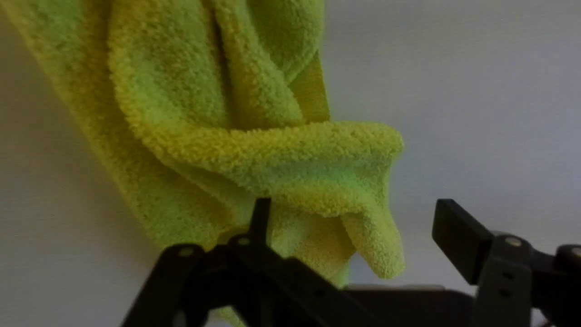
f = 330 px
(1) Say the depth of the towel near (313,159).
Options: 0.147 meters | 0.319 meters
Solution: 0.147 meters
(2) Please give distance of the towel near (313,159) from pixel (297,240).
Options: 0.029 meters | 0.062 meters
Solution: 0.062 meters
(3) please estimate depth for pixel (417,40)
Options: 0.097 meters | 0.175 meters
Solution: 0.175 meters
(4) What's the camera depth reading for pixel (11,176)?
Options: 0.059 meters | 0.100 meters | 0.035 meters | 0.167 meters
Solution: 0.167 meters
(5) Estimate the distance from the camera to pixel (410,304).
Options: 0.091 meters | 0.345 meters | 0.673 meters | 0.177 meters
Solution: 0.091 meters
(6) What's the camera's distance to pixel (373,191)?
Options: 0.119 meters | 0.171 meters
Solution: 0.171 meters
(7) Does the gap between the lens and pixel (297,240) exceed 0.1 meters?
Options: No | Yes
Solution: Yes
(8) Range to pixel (342,13)?
Options: 0.159 meters | 0.414 meters | 0.256 meters
Solution: 0.159 meters
